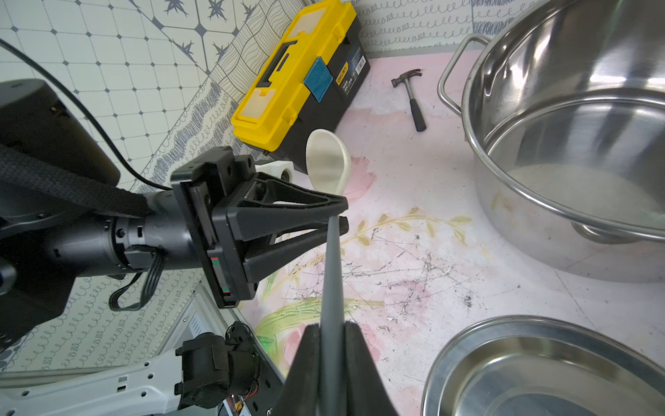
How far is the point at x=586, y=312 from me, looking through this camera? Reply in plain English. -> From where the picture was taken, the point at x=586, y=312 is about 26.1 centimeters away.
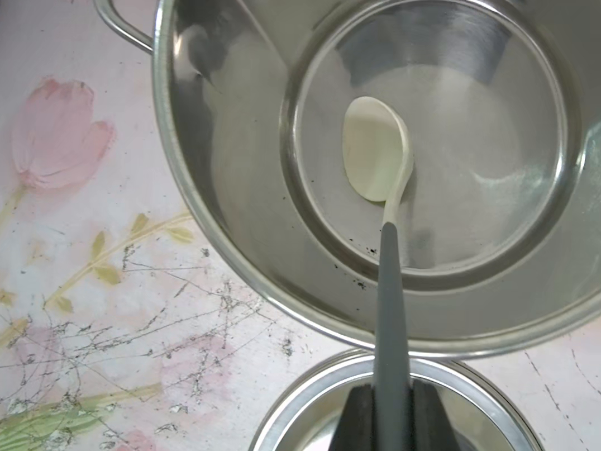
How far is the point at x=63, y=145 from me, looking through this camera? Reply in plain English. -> From where the picture was taken, the point at x=63, y=145 is about 43.0 centimeters away.
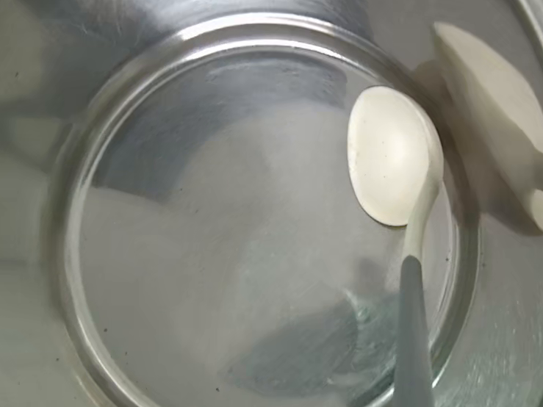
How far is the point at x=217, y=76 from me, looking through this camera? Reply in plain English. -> From where the picture was taken, the point at x=217, y=76 is about 33.6 centimeters away.
